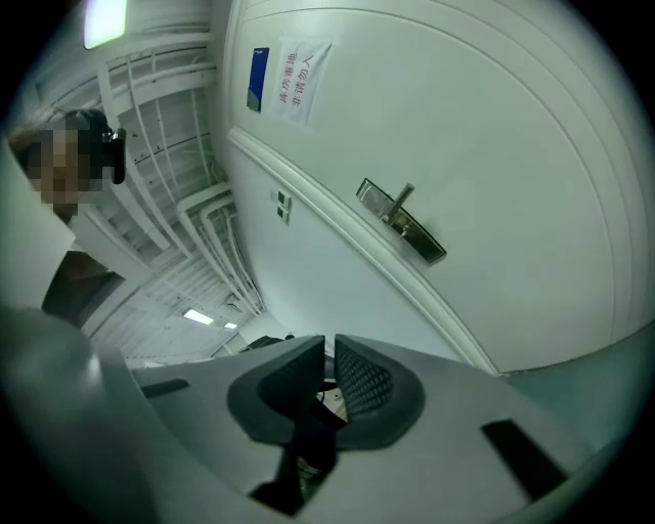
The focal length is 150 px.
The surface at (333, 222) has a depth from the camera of 61.6 cm.
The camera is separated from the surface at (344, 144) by 41.2 cm.
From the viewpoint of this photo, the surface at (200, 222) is 119.1 cm away.
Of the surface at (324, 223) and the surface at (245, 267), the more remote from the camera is the surface at (245, 267).
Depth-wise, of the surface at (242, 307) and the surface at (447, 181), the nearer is the surface at (447, 181).
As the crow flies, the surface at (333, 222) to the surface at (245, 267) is 231.5 cm.
